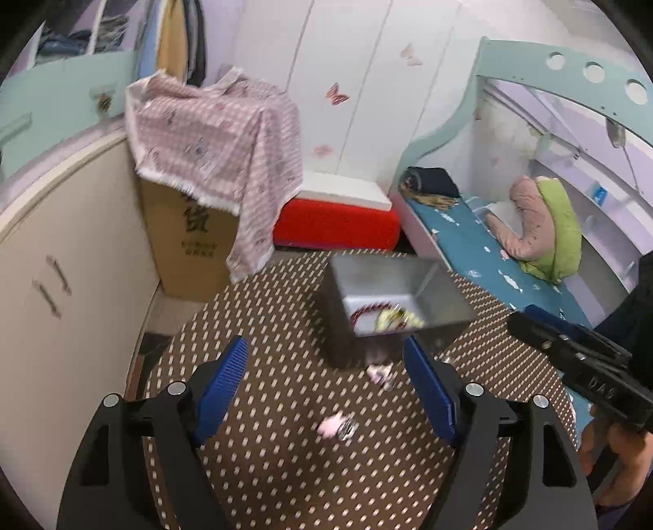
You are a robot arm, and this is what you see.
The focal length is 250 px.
* **camera-to-point at <240, 200> distance (mm):** 674
* **the point at <496, 380> distance from lens (mm):** 251
* **the point at <449, 184> z distance from camera (mm):** 1341
* **estimated 3D distance, the point at <496, 380> to the point at <333, 193> (mm):** 1184
* **depth of the point at <333, 193> (mm):** 1278
